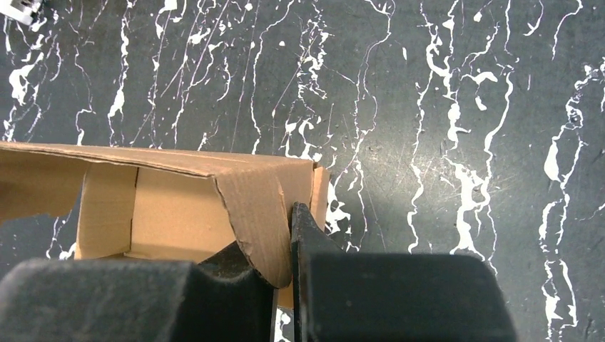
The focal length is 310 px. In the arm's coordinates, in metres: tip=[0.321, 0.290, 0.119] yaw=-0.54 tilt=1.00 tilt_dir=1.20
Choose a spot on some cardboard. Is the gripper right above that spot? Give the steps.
Cardboard: at (173, 202)
Where the gripper would land: (321, 208)
Offset right in the picture ≈ -0.125 m
Offset up in the picture ≈ 0.006 m
Picture right, in the arm's axes = (cos(yaw), sin(yaw)) = (cos(-0.54), sin(-0.54)) = (0.858, -0.514)
Picture up, in the arm's axes = (-sin(yaw), cos(yaw)) = (0.514, 0.858)
Move = offset right · picture right + offset up · picture up = -0.125 · (0.858, -0.514) + 0.006 · (0.514, 0.858) = (-0.104, 0.069) m
Goal = tip + move = (0.321, 0.290) + (-0.104, 0.069) = (0.217, 0.359) m
Distance to move = √((-0.104)² + 0.069²) = 0.125 m
Lined up (within 0.02 m)? 0.125 ≥ 0.02, so no
